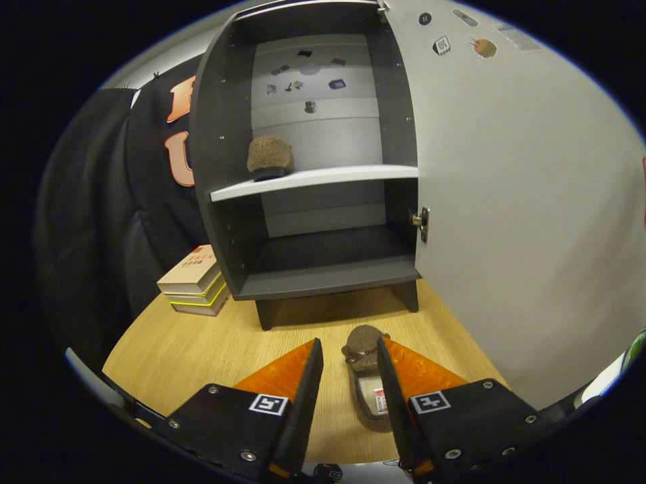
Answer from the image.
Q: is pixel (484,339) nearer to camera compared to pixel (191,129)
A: yes
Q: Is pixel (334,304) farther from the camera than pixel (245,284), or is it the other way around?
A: pixel (334,304)
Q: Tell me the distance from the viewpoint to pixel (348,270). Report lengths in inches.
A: 14.8 inches
